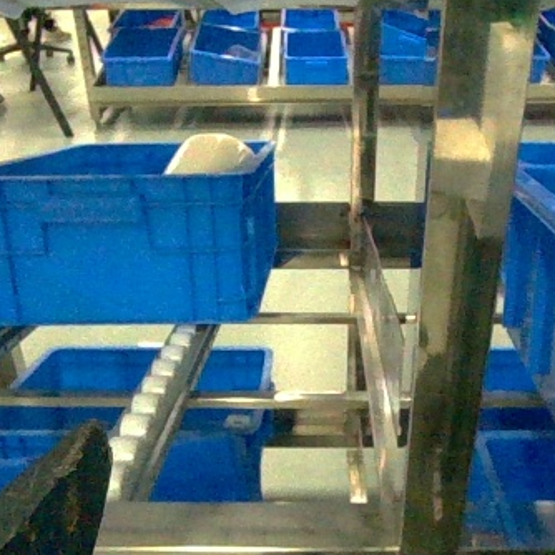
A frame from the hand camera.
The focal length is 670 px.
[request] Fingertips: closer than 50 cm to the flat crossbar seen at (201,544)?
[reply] Yep
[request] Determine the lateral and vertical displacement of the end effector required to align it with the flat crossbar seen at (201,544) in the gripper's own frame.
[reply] Left: 9.2 cm, down: 27.9 cm
